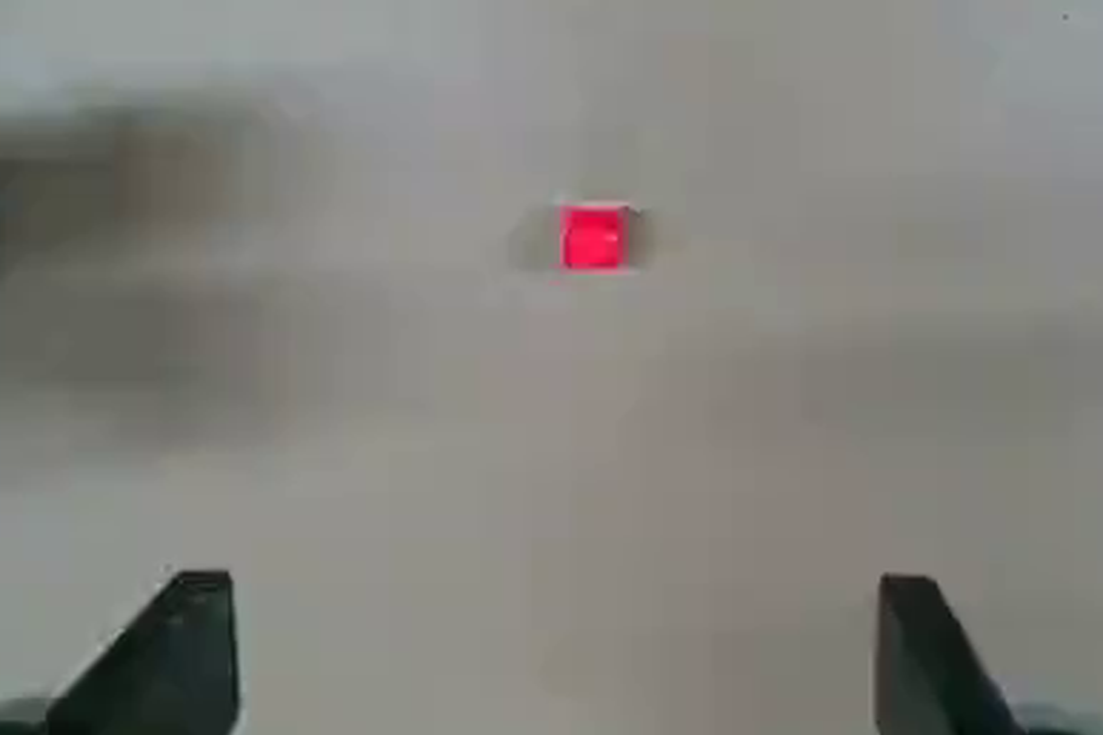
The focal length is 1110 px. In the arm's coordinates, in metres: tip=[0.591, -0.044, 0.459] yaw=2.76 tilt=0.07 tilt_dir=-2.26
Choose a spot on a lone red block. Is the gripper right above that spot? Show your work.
Lone red block: at (598, 238)
Going straight down, the gripper lands at: (602, 278)
Offset right in the picture ≈ -0.001 m
Offset up in the picture ≈ 0.024 m
Picture right, in the arm's axes = (cos(yaw), sin(yaw)) = (cos(2.76), sin(2.76)) = (-0.928, 0.372)
Picture up, in the arm's axes = (-sin(yaw), cos(yaw)) = (-0.372, -0.928)
Move = offset right * picture right + offset up * picture up = -0.001 * (-0.928, 0.372) + 0.024 * (-0.372, -0.928) = (-0.008, -0.023) m
Goal = tip + move = (0.591, -0.044) + (-0.008, -0.023) = (0.583, -0.067) m
Length of the move = sqrt((-0.008)^2 + (-0.023)^2) = 0.024 m
Lined up (within 0.02 m)? 0.024 >= 0.02, so no
